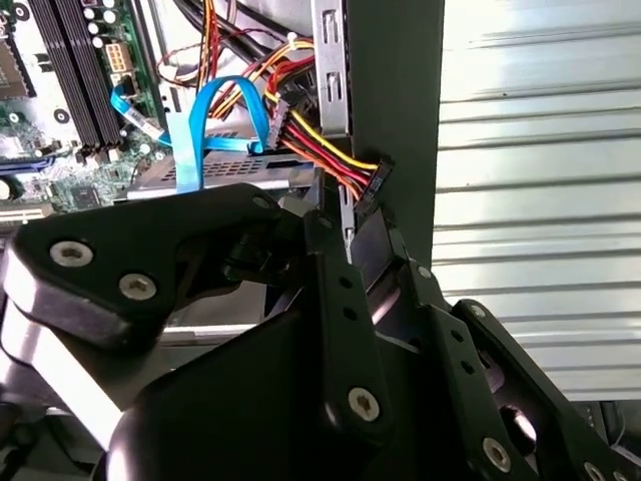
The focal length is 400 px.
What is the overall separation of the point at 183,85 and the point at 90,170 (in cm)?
12.0

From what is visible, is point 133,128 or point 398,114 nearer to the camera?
point 398,114

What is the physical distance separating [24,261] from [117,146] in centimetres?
29.3

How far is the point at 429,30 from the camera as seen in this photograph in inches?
5.75

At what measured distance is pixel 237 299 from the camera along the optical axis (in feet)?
0.846

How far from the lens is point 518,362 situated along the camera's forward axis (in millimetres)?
104

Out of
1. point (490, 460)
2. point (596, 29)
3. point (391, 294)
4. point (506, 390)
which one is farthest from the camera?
point (596, 29)

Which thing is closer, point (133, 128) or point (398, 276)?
point (398, 276)

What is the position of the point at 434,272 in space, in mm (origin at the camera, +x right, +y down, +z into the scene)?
(118, 35, 408)

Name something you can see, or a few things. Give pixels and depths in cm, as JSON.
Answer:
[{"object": "black power connector", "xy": [372, 185], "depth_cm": 16.0}]

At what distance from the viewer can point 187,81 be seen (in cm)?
30.2

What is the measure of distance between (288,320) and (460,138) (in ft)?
0.989

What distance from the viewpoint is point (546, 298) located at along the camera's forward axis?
1.370 feet

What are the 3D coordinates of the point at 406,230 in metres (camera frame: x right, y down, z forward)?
(0.041, -0.004, 0.188)

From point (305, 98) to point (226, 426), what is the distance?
139mm

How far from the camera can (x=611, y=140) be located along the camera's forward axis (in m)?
0.334

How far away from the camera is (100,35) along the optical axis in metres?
0.288

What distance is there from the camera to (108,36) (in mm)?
291
